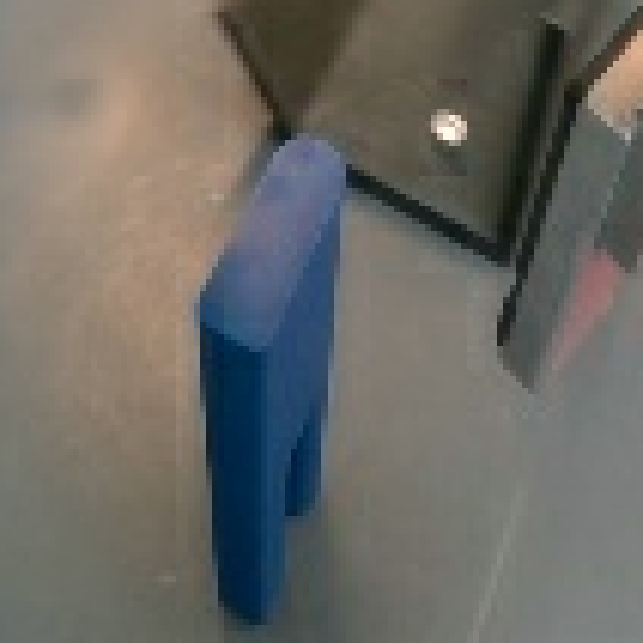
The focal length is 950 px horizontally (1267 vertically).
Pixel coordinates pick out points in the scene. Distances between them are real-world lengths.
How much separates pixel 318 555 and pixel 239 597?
2.7cm

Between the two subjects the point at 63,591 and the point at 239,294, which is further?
the point at 63,591

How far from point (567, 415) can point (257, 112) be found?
128 millimetres

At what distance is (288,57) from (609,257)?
0.710 feet

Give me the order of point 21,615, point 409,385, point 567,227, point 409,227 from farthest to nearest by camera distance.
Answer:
point 409,227 > point 409,385 > point 21,615 > point 567,227

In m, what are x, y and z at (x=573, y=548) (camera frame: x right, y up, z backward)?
(0.068, -0.046, -0.265)

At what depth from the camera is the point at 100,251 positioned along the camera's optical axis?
11.84 inches

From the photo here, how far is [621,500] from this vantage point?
0.272 m

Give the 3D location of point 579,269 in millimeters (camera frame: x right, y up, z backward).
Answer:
(30, 5, -113)

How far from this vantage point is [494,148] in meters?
0.317

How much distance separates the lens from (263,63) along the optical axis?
307 mm

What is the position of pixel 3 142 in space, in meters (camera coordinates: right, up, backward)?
(-0.109, 0.046, -0.318)

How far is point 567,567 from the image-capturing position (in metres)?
0.263

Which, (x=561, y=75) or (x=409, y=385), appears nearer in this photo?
(x=561, y=75)

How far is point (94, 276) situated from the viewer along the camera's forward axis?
29.6cm

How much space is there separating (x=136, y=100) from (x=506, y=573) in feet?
0.565

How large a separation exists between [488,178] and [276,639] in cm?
13.2

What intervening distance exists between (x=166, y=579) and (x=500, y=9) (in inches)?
7.70

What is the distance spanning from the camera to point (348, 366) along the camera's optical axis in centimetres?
28.7

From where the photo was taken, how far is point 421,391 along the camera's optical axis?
28.4cm

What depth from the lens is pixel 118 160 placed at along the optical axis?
31.7 cm

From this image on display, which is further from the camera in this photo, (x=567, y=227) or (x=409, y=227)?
(x=409, y=227)

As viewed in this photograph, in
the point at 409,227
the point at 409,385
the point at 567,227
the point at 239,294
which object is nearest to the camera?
the point at 567,227
